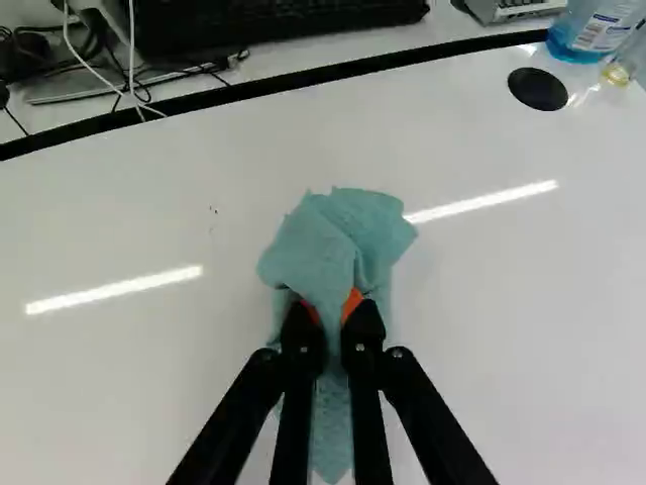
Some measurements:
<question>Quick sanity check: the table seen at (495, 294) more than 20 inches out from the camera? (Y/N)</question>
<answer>N.</answer>
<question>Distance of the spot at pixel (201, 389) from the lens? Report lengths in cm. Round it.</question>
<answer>Roughly 22 centimetres from the viewpoint.</answer>
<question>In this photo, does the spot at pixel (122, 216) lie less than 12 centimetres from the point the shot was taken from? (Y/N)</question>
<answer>N.</answer>
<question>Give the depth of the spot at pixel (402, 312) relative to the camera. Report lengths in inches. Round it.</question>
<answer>10 inches from the camera.</answer>
